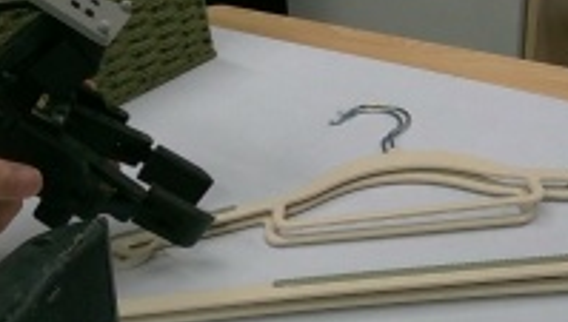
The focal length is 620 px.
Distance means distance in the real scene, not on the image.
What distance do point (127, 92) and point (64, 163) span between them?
247 mm

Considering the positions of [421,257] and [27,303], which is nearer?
[27,303]

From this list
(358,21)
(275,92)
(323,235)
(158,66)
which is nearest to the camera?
(323,235)

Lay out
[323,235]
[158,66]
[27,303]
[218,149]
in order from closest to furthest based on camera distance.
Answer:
[27,303] < [323,235] < [218,149] < [158,66]

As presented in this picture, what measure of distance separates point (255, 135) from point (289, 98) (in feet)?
0.20

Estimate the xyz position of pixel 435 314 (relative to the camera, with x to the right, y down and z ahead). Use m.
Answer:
(0.073, 0.074, 0.289)

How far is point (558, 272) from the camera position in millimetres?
285

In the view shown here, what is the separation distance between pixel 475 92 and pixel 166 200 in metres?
0.26

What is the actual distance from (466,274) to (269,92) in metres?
0.27

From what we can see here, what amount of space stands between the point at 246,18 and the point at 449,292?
525mm

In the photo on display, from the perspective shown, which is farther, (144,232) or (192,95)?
(192,95)

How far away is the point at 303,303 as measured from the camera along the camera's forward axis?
0.30 metres

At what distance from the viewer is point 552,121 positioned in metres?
0.42

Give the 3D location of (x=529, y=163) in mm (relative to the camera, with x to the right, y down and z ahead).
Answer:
(155, 2, 383)

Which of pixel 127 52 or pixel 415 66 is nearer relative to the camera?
pixel 127 52

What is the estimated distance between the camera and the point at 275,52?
59.7 centimetres

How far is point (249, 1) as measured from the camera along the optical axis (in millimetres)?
1684

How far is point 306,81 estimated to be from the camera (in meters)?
0.53

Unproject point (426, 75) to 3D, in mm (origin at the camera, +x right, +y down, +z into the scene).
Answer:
(117, -70, 507)

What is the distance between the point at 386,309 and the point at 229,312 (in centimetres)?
7.8

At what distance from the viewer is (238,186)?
16.12 inches

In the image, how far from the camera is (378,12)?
1.77m

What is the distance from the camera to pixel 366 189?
387 millimetres
